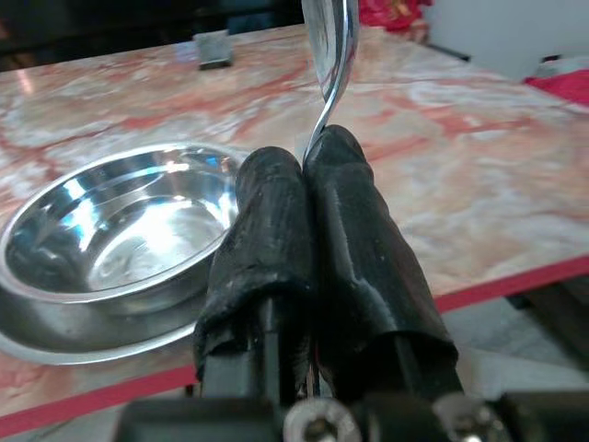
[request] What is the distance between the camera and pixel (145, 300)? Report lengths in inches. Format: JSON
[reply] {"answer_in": 7.3}
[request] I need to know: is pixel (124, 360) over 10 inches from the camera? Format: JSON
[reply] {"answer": false}
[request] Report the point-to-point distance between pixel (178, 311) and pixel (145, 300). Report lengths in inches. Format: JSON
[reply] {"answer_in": 0.7}
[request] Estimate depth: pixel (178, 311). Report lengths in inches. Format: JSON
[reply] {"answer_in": 7.3}
